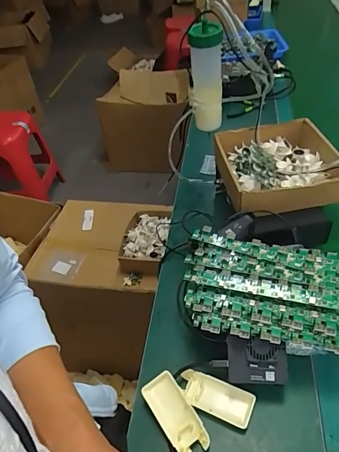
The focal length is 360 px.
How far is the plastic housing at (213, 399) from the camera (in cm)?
49.5
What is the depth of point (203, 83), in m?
0.66
